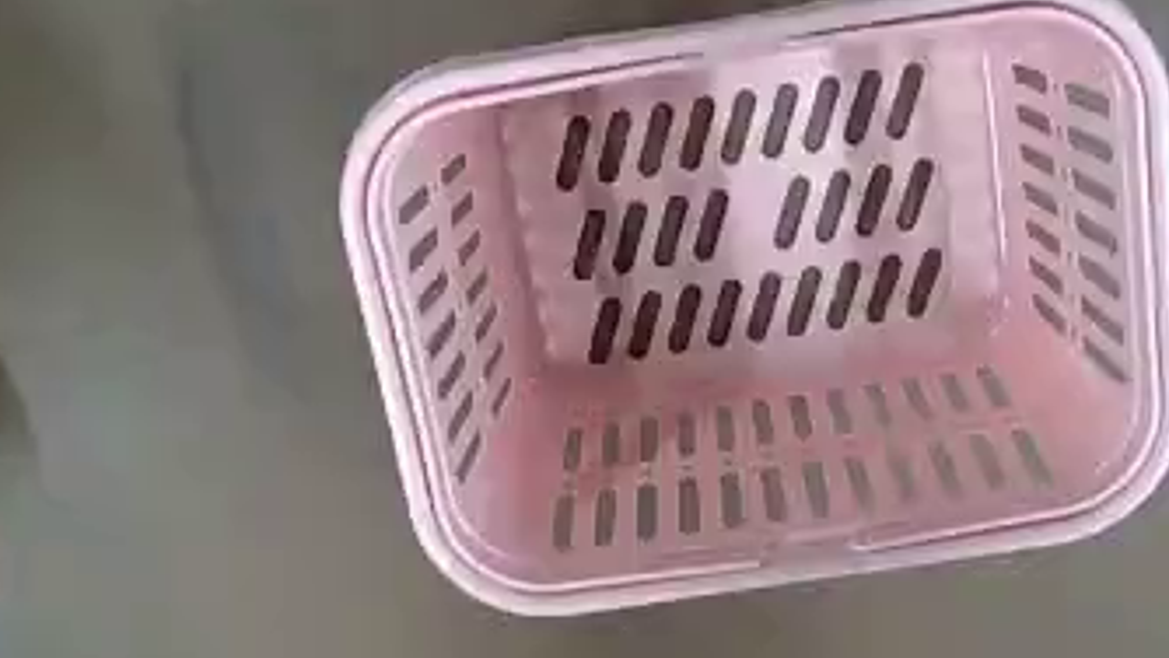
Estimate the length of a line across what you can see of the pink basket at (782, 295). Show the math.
True size ~ 19.3 cm
Edges: (735, 21), (818, 575)
Size in the image = sqrt((818 - 735)**2 + (575 - 21)**2) = 560 px
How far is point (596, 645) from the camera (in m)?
0.669
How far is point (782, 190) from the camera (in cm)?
59.9
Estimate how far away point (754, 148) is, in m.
0.593
